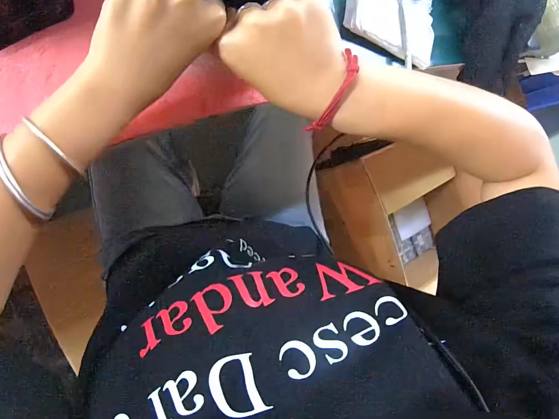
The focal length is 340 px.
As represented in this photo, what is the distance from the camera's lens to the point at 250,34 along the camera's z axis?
0.600 feet

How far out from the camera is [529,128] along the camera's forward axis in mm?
229

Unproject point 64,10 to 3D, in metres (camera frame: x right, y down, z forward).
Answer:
(-0.191, -0.171, 0.213)

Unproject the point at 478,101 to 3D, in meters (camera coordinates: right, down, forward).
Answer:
(0.152, -0.086, 0.221)

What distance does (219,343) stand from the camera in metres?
0.196

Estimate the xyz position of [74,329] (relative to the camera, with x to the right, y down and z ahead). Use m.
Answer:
(-0.182, 0.102, 0.245)

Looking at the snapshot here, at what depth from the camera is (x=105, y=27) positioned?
15.4cm

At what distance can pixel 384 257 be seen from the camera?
35.15 inches

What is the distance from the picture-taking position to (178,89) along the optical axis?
0.244 metres

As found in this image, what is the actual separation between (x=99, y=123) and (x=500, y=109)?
288mm

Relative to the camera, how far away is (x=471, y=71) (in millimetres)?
358

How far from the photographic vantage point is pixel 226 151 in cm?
63.4

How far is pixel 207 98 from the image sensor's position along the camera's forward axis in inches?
10.05
